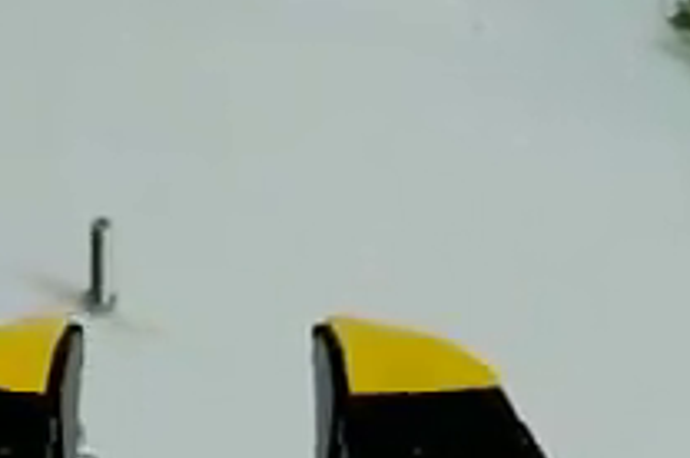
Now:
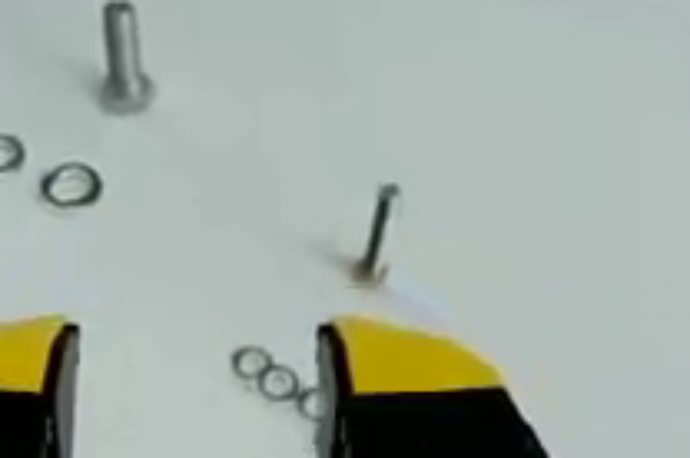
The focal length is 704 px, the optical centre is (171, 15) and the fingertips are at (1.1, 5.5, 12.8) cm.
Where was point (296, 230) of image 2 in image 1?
[25, 266]
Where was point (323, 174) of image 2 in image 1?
[50, 209]
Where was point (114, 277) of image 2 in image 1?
out of view
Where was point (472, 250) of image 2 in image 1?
[202, 272]
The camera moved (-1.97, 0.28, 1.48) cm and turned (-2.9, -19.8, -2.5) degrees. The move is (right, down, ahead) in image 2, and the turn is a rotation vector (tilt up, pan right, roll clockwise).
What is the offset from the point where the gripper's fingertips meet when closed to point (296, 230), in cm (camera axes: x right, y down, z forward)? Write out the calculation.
Same point in image 1: (25, 266)
Lens distortion: too large to triangulate
Depth ≈ 33.3 cm
Right of the camera ≈ 6.2 cm
Down from the camera ≈ 10.7 cm
Offset = (right, down, depth) − fingertips = (6.2, 10.7, 33.3) − (1.1, 5.5, 12.8) = (5.1, 5.2, 20.5) cm
Between the fingers? no
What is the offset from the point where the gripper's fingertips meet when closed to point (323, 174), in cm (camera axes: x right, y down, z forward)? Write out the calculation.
Same point in image 1: (50, 209)
Lens distortion: too large to triangulate
Depth ≈ 36.6 cm
Right of the camera ≈ 8.2 cm
Down from the camera ≈ 8.6 cm
Offset = (right, down, depth) − fingertips = (8.2, 8.6, 36.6) − (1.1, 5.5, 12.8) = (7.1, 3.1, 23.8) cm
Between the fingers? no
